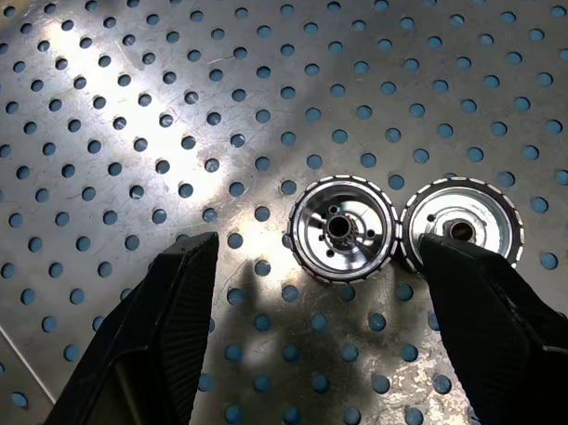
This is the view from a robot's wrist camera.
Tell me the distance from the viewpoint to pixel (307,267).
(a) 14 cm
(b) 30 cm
a
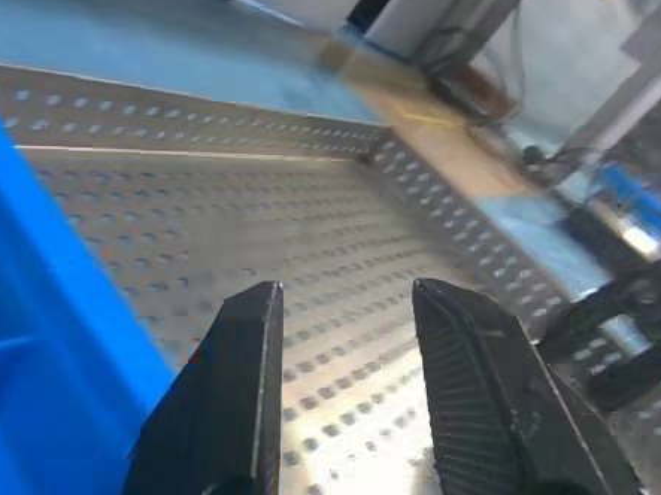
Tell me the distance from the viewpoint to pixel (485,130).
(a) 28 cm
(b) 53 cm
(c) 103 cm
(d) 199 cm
c
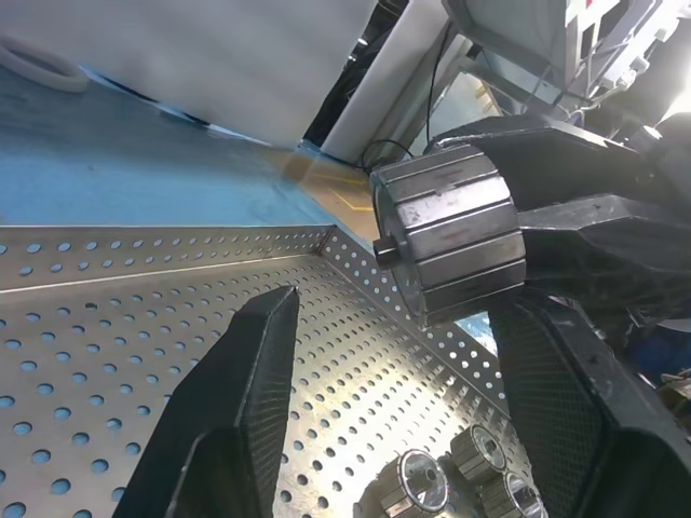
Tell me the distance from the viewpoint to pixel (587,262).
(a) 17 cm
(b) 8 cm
b
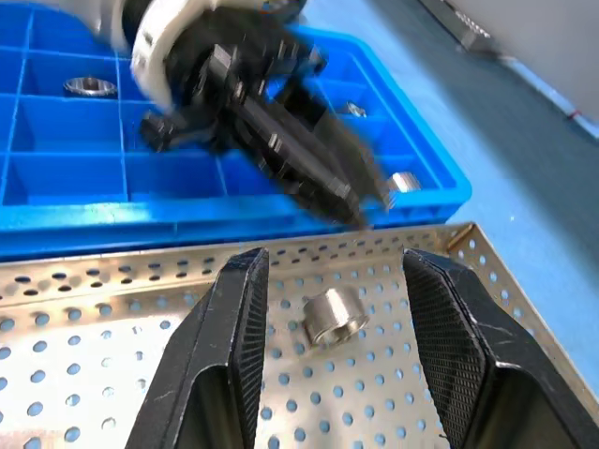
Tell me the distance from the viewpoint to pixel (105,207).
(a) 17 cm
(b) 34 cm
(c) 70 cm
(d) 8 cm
a
